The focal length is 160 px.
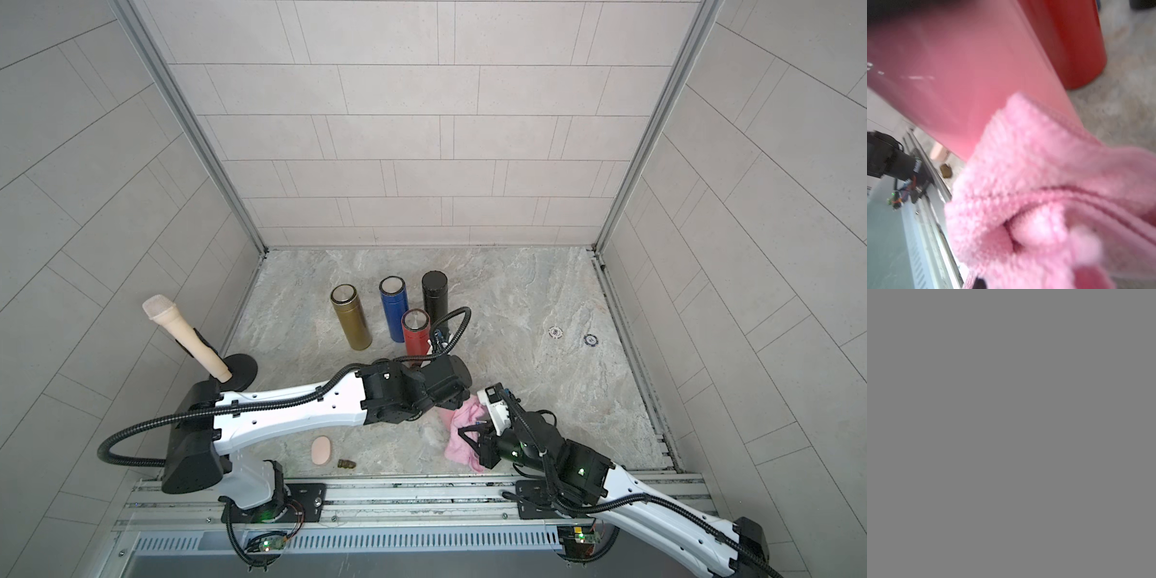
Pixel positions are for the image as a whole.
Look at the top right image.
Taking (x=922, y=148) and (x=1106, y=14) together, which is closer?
(x=1106, y=14)

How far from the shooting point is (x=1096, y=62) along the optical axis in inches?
8.22

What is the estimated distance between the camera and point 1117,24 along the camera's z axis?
23.8cm

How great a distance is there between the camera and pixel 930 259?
245 millimetres

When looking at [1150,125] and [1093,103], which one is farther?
[1093,103]

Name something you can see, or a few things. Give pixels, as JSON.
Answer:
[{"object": "pink cloth", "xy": [1062, 200]}]

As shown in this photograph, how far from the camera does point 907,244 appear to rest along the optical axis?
29.6 centimetres

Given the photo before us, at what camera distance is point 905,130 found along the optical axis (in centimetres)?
62.4

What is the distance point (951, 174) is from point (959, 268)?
0.155 metres

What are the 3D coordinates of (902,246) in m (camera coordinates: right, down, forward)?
(-0.225, 0.195, 0.305)

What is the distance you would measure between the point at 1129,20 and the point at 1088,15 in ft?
0.300

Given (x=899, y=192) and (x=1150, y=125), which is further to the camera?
(x=899, y=192)

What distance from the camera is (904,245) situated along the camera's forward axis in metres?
0.302

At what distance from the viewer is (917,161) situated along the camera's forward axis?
398 mm

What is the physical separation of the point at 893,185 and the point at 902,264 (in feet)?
0.876

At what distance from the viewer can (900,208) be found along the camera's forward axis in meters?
0.375

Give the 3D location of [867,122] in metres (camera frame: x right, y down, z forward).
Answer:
(-0.554, -0.079, 0.585)

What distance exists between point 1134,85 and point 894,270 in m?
0.471
